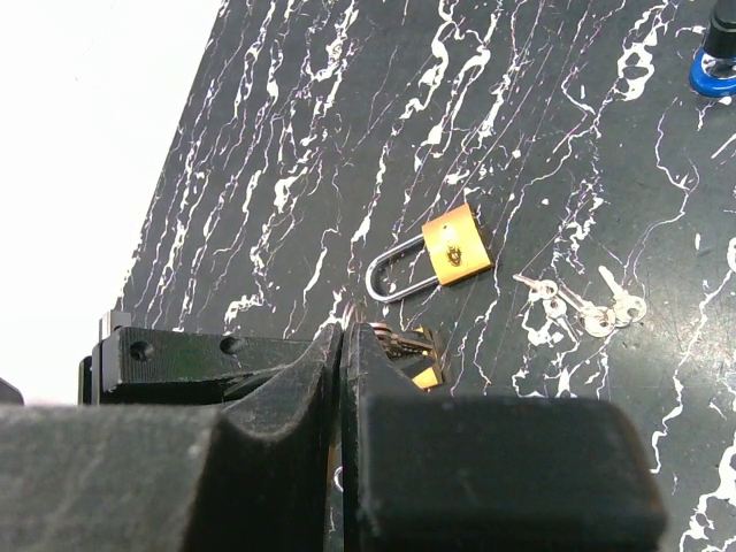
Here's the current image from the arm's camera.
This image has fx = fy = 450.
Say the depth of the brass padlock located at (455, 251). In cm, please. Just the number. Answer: 36.4
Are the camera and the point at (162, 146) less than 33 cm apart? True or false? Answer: false
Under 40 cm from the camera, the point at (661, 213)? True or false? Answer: true
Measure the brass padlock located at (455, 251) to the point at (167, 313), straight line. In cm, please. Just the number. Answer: 41.1
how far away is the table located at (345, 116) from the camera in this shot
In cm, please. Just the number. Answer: 47.5
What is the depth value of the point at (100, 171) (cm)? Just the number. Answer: 62.2
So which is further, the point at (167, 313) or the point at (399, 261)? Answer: point at (167, 313)
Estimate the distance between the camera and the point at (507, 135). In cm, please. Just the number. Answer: 37.3
